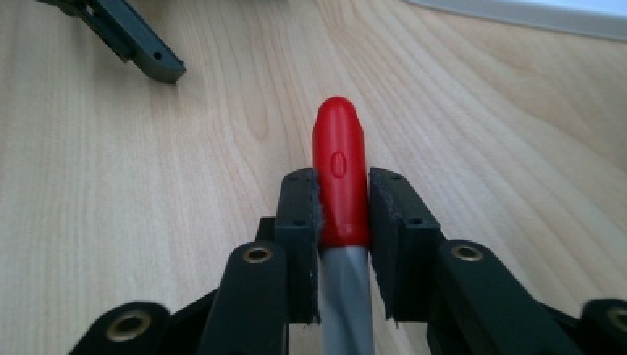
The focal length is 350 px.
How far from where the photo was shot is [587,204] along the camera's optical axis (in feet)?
0.434

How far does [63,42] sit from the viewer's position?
176mm

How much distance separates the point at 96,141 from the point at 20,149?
1.23 inches

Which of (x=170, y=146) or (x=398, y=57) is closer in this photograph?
(x=170, y=146)

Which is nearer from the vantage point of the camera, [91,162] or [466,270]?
[466,270]

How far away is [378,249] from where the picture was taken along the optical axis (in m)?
0.084

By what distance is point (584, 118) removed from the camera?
5.95 inches

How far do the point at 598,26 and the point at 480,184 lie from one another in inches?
4.47

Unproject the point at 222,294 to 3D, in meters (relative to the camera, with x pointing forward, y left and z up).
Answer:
(0.056, 0.015, -0.019)

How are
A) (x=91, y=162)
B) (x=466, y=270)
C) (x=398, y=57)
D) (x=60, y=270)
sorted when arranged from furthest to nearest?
1. (x=398, y=57)
2. (x=91, y=162)
3. (x=60, y=270)
4. (x=466, y=270)

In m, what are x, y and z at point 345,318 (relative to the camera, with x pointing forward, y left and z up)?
(0.081, -0.007, -0.032)

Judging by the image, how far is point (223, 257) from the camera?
12.4 centimetres

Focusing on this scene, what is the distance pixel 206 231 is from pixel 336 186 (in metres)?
0.061

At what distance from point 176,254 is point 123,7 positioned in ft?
0.330

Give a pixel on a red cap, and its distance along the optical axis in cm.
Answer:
[340,168], 9.3 cm

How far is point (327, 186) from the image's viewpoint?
93mm

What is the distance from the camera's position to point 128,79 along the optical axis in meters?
0.164

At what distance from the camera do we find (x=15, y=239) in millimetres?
127
